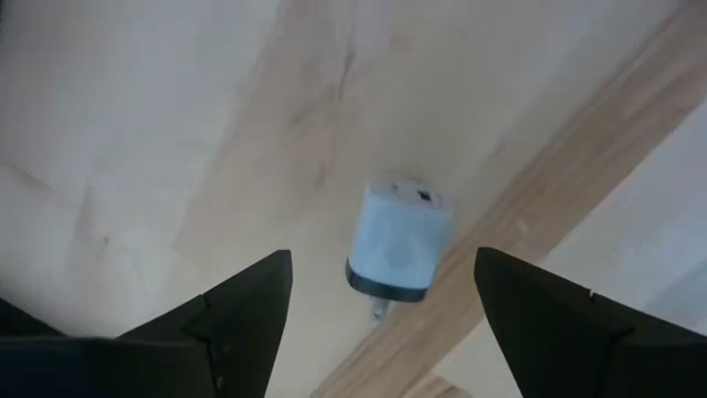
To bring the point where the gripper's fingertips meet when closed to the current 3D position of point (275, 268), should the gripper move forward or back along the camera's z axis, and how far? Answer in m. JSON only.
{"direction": "back", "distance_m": 0.021}

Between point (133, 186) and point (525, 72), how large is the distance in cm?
17.3

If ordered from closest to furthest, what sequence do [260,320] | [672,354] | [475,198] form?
1. [672,354]
2. [260,320]
3. [475,198]

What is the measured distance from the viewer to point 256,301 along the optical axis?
7.6 centimetres

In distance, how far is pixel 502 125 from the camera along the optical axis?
13.1 centimetres

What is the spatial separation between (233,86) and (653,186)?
16.4cm

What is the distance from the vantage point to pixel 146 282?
0.185 meters

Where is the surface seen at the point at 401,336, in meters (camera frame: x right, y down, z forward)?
(0.022, 0.064, 0.170)

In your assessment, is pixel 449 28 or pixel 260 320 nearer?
pixel 260 320

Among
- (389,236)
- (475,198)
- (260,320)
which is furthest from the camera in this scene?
(475,198)

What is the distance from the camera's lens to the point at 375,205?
0.122 metres

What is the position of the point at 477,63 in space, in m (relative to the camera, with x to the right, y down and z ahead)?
(0.043, -0.049, 0.126)

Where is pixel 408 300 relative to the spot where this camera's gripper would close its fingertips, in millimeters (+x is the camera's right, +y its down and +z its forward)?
(9, 16, 21)

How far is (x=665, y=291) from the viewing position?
14.3 cm

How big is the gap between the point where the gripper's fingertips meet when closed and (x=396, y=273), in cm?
1.7

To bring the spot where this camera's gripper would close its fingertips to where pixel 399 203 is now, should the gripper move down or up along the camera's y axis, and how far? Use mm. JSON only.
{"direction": "up", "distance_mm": 19}

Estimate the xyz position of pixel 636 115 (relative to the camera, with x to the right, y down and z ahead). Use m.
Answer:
(0.098, -0.030, 0.123)

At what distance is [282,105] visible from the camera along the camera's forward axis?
142 mm

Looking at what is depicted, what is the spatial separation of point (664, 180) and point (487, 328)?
0.090 meters

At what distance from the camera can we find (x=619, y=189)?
0.434ft

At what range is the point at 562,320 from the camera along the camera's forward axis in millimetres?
69

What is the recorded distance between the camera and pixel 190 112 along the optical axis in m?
0.149

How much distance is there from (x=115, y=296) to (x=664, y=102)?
0.260m

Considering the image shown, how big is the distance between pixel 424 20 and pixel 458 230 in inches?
3.18

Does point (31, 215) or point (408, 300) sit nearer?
point (408, 300)

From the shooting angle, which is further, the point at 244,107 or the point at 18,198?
the point at 18,198
